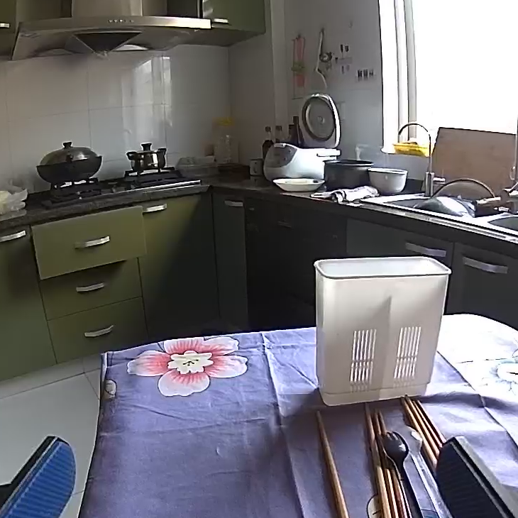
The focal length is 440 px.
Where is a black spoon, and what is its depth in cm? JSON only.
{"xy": [393, 443], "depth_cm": 41.0}
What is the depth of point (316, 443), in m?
0.44
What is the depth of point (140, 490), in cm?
38.5
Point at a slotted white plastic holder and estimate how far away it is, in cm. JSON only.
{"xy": [377, 306], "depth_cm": 44.7}
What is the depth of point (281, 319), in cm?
186.6
